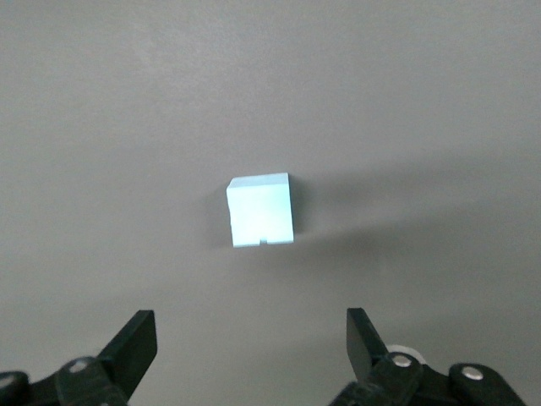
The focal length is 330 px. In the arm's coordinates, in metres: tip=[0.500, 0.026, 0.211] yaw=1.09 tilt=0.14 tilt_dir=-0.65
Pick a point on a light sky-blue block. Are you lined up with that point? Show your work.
Light sky-blue block: pixel (258, 199)
Going straight down, the gripper lands at: (266, 234)
Error right in the image ≈ -0.007 m
Error up in the image ≈ 0.035 m
Image right, in the arm's axes = (cos(yaw), sin(yaw)) = (cos(1.09), sin(1.09)) = (0.462, 0.887)
Image up, in the arm's axes = (-sin(yaw), cos(yaw)) = (-0.887, 0.462)
Move = error right × image right + error up × image up = -0.007 × (0.462, 0.887) + 0.035 × (-0.887, 0.462) = (-0.034, 0.010) m
New position = tip + move = (0.500, 0.026) + (-0.034, 0.010) = (0.466, 0.036) m
Length of the move = √((-0.034)² + 0.010²) = 0.035 m
Lined up (within 0.02 m)? 0.035 ≥ 0.02, so no
